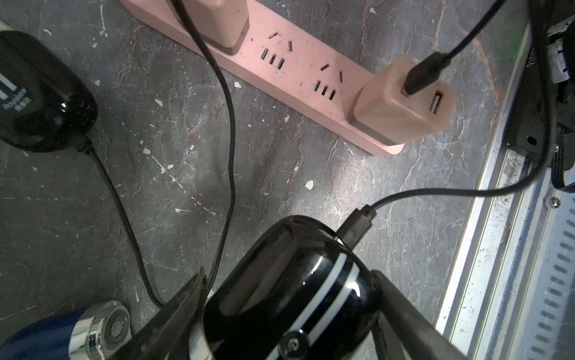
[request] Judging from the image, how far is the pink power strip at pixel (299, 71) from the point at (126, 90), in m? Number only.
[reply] 0.131
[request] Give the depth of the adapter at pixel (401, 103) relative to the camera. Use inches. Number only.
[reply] 4.0
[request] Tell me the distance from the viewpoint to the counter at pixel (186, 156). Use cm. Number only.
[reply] 15.7
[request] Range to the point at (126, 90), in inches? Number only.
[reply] 6.0
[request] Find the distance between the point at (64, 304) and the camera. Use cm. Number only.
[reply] 14.4
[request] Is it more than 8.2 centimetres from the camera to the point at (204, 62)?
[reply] yep
